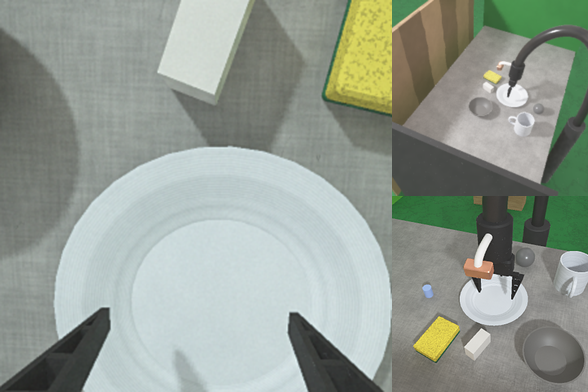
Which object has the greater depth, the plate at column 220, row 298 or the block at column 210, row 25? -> The plate.
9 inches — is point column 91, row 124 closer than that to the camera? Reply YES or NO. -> YES.
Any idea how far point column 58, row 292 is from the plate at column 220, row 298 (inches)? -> Approximately 3.3 inches.
